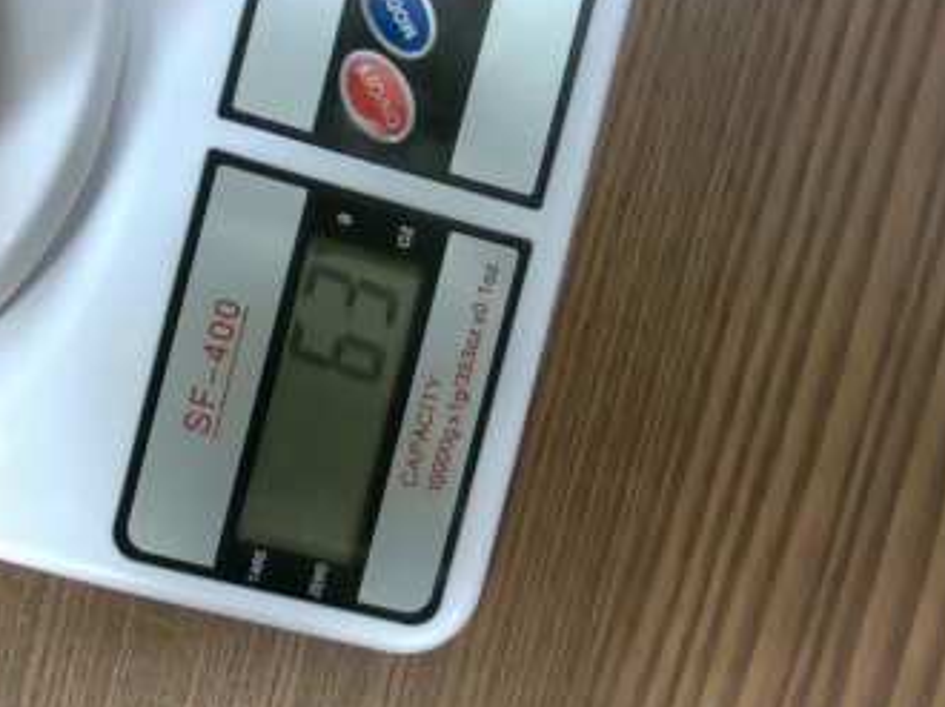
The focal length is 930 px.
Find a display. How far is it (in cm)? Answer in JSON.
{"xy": [333, 405], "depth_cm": 15.4}
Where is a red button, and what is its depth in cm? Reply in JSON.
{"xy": [376, 93], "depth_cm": 15.2}
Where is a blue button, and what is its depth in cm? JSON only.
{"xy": [396, 4], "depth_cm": 15.2}
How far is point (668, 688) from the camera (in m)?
0.175
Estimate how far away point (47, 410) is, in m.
0.150
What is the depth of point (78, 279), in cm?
14.9
